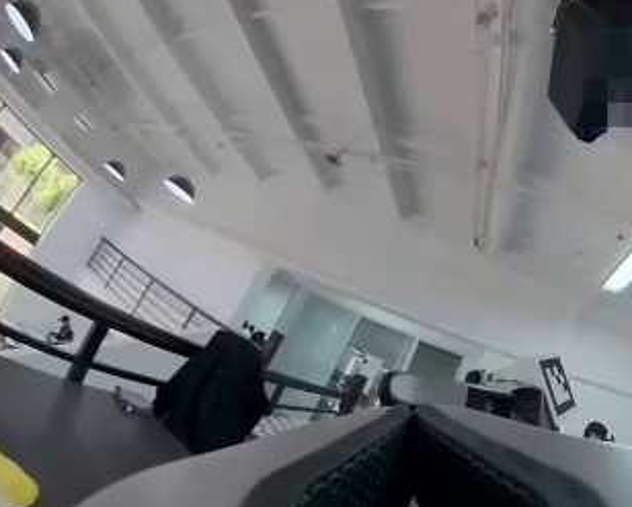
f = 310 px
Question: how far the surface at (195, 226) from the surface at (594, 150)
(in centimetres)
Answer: Close to 553.5 cm.

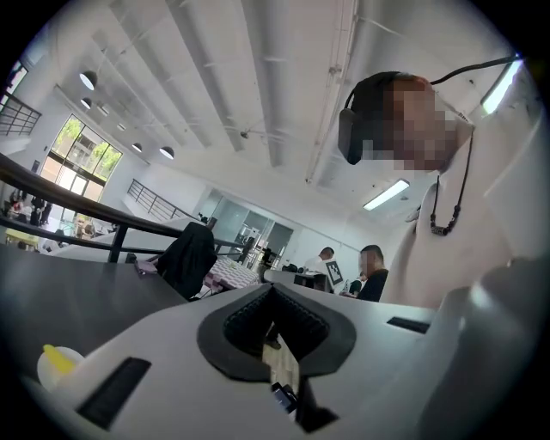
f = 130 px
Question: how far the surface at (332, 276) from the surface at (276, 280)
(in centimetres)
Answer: Close to 12.8 cm.

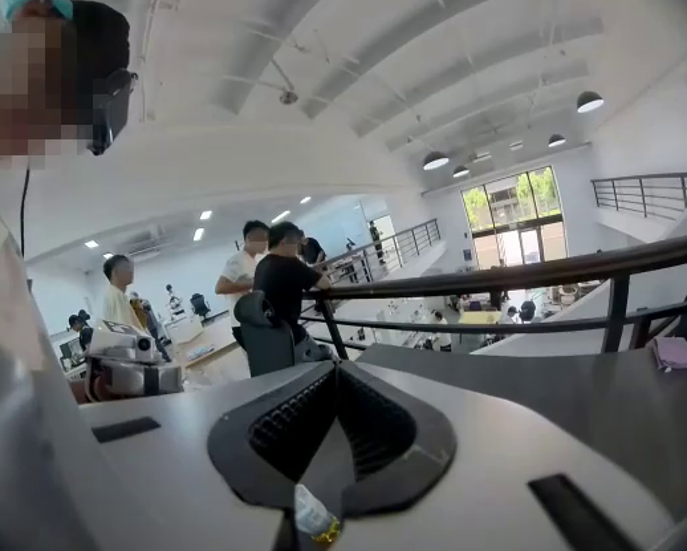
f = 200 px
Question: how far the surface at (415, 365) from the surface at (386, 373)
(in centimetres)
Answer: Close to 60.0 cm.

